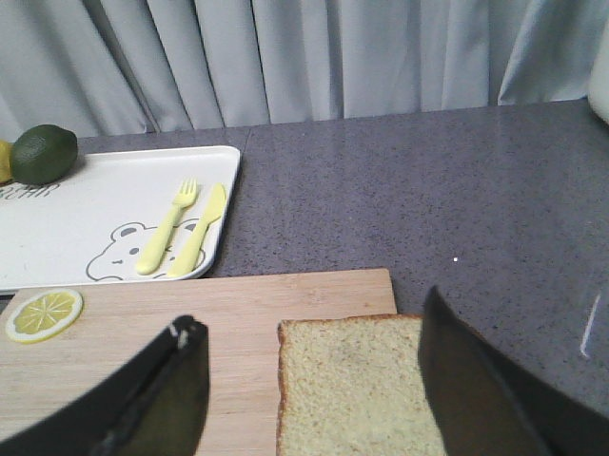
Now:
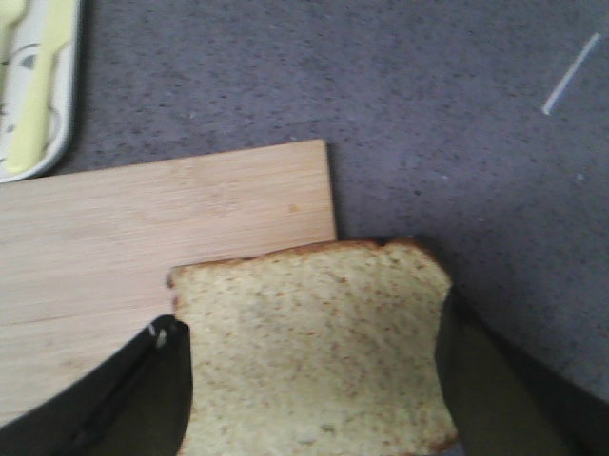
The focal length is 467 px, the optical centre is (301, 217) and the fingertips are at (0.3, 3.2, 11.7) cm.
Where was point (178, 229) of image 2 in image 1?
[284, 311]
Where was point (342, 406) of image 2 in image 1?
[409, 416]
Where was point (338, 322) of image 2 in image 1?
[404, 362]
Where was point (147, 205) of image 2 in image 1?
[263, 297]
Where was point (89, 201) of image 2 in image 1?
[222, 292]
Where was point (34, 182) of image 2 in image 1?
[186, 281]
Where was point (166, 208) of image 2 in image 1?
[276, 299]
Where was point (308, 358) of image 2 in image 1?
[381, 382]
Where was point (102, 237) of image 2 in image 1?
[229, 313]
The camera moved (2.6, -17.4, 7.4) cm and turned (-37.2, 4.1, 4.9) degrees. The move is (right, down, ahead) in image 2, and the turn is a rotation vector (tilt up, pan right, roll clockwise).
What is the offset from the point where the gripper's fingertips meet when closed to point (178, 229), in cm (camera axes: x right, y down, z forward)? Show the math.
Same point in image 1: (284, 311)
Lens distortion: small
Without the rotation = (284, 311) rotated by (37.2, -4.1, -4.9) degrees = (241, -6)
Shift in y = -6 - 229 = -235 px
Pixels from centre = -6 - 217 = -223 px
Depth = (focal length × move down - pixels from centre × move ahead) / shift = (467 × (-17.4) - (-223) × 7.4) / (-235) = (-8125.8 - (-1650.2)) / (-235) = -6475.6 / (-235) = 27.6 cm
Right of the camera = (x - centre x) × depth / focal length = (178 - 301) × 27.6 / 467 = -7.3 cm
Down from the camera = (y - centre y) × depth / focal length = (229 - 217) × 27.6 / 467 = 0.7 cm
From the fingertips = (right, down, depth) - fingertips = (-7.3, 0.7, 27.6) - (0.3, 3.2, 11.7) = (-7.6, -2.5, 15.9) cm
Would the fingertips close on that exact spot? no
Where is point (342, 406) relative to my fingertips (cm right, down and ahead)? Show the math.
Same point in image 1: (409, 416)
Lens distortion: small
Without the rotation = (409, 416) rotated by (37.2, -4.1, -4.9) degrees = (372, 91)
Shift in y = 91 - 406 = -315 px
Pixels from centre = 91 - 217 = -126 px
Depth = (focal length × move down - pixels from centre × move ahead) / shift = (467 × (-17.4) - (-126) × 7.4) / (-315) = (-8125.8 - (-932.4)) / (-315) = -7193.4 / (-315) = 22.8 cm
Right of the camera = (x - centre x) × depth / focal length = (342 - 301) × 22.8 / 467 = 2.0 cm
Down from the camera = (y - centre y) × depth / focal length = (406 - 217) × 22.8 / 467 = 9.2 cm
From the fingertips = (right, down, depth) - fingertips = (2.0, 9.2, 22.8) - (0.3, 3.2, 11.7) = (1.7, 6.0, 11.1) cm
Would the fingertips close on that exact spot? no
